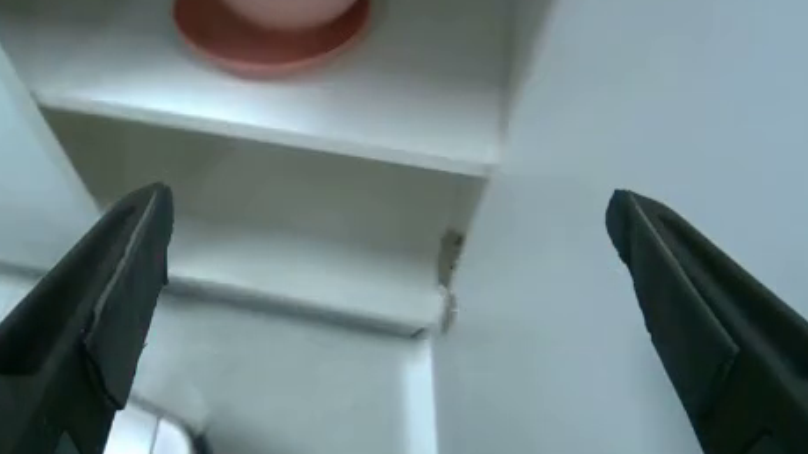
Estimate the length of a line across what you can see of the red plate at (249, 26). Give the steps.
Actual span ≈ 16.1 cm
Edges: (173, 16), (357, 41)
Span in the image = sqrt((357 - 173)^2 + (41 - 16)^2) = 186 px
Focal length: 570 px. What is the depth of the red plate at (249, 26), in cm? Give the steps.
Depth = focal length * actual span / span in the image = 570 * 16.1 / 186 = 49.3 cm
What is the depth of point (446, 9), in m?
0.545
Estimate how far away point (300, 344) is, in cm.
77.7
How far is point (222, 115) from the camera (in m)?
0.451
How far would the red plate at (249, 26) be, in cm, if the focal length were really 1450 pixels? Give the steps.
Depth = focal length * actual span / span in the image = 1450 * 16.1 / 186 = 125.5 cm
